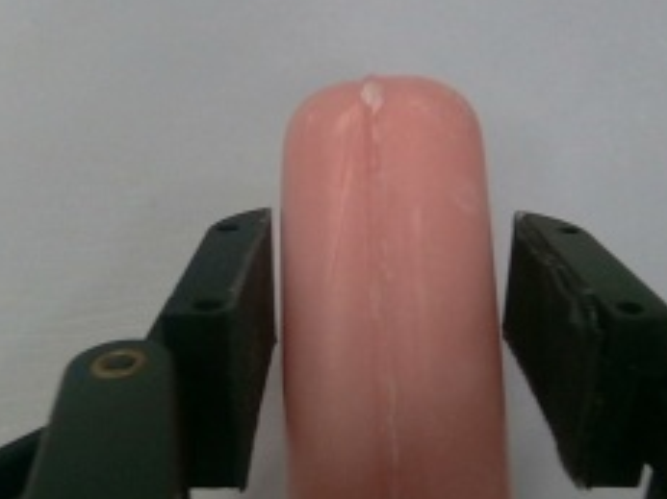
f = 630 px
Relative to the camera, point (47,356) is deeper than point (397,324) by two inches.
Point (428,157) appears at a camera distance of three inches.
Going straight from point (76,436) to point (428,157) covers two inches.
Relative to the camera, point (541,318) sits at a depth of four inches.
